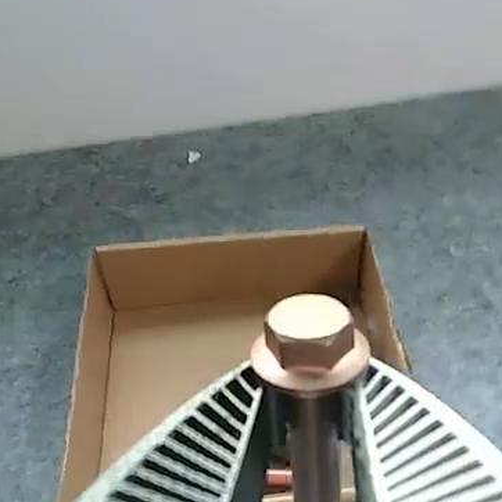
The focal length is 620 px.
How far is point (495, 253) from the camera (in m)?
0.42
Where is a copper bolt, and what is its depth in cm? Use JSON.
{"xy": [309, 352], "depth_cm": 11.5}
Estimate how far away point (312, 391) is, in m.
0.12
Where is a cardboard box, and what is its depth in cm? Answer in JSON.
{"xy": [174, 309], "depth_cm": 37.5}
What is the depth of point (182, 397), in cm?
33.9
